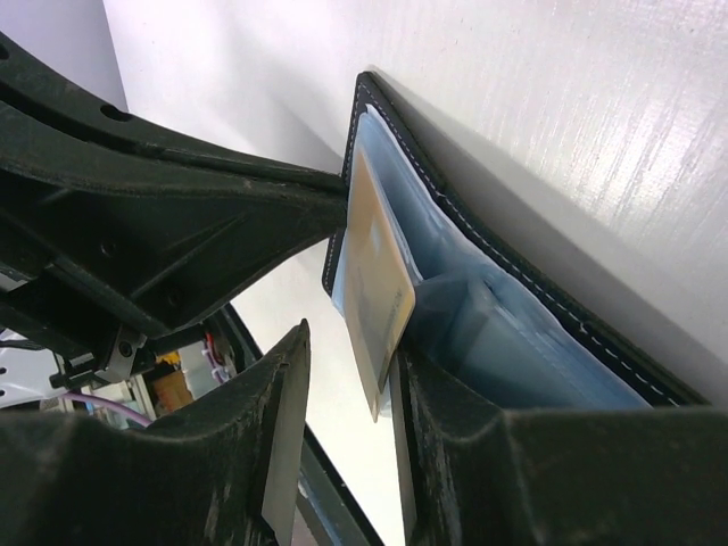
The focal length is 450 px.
The tan-gold credit card is located 0.027 metres from the end effector's fingertips.
In camera coordinates, the card holder @ (x=491, y=319) has a depth of 0.103 metres.
For alignment with the card holder @ (x=491, y=319), the direction of travel is right.
